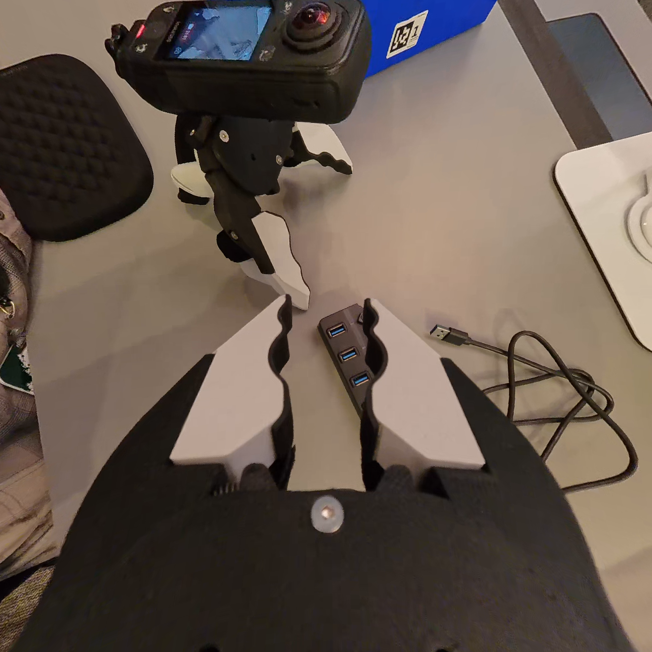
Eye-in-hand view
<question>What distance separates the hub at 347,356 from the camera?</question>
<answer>Approximately 0.225 meters.</answer>
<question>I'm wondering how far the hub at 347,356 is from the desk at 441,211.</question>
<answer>Estimated: 0.182 meters.</answer>
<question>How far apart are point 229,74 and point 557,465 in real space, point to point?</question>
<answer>Close to 0.356 meters.</answer>
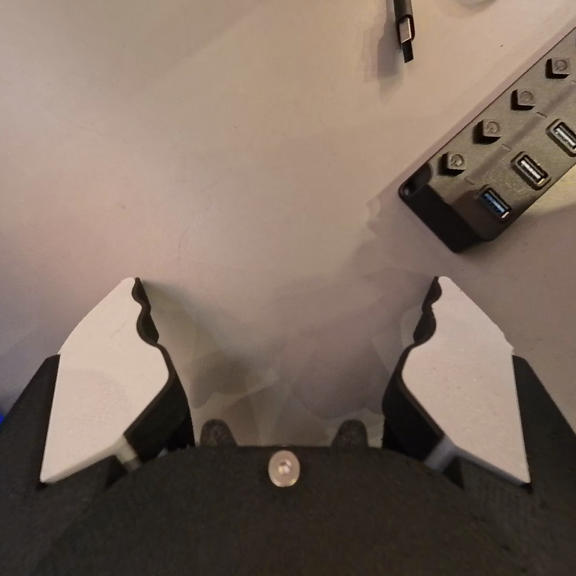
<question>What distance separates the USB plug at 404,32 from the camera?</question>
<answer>Approximately 0.127 meters.</answer>
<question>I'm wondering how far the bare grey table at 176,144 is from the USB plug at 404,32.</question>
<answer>Estimated: 0.125 meters.</answer>
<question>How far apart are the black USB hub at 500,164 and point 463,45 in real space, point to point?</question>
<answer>Close to 0.081 meters.</answer>
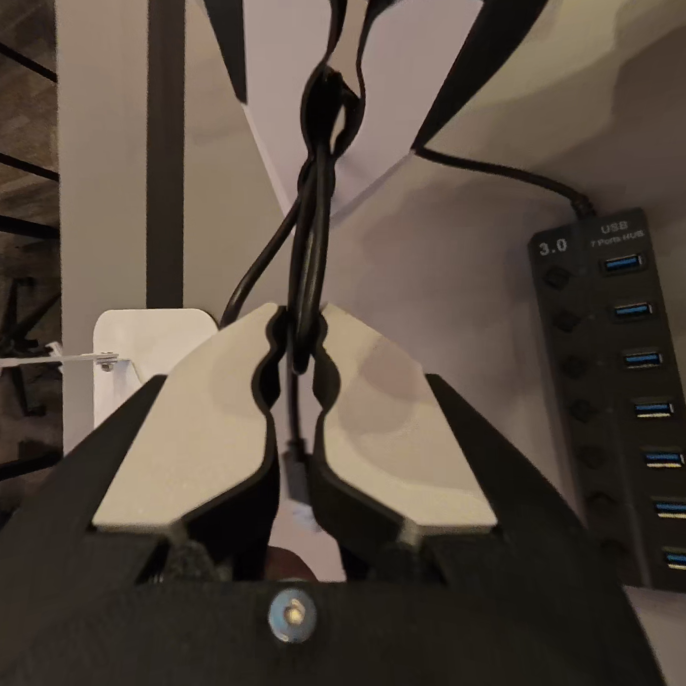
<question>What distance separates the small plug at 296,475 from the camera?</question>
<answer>Approximately 0.277 meters.</answer>
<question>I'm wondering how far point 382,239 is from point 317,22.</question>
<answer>Estimated: 0.161 meters.</answer>
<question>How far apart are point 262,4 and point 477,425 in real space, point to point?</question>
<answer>Close to 0.120 meters.</answer>
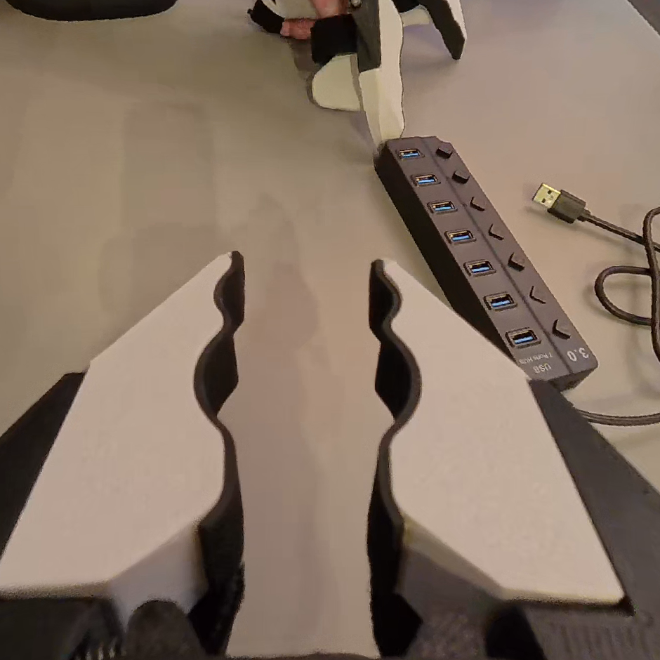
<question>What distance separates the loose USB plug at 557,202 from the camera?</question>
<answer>Approximately 0.360 meters.</answer>
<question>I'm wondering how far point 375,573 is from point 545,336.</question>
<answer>Estimated: 0.143 meters.</answer>
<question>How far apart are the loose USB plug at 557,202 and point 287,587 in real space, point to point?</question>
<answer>Close to 0.278 meters.</answer>
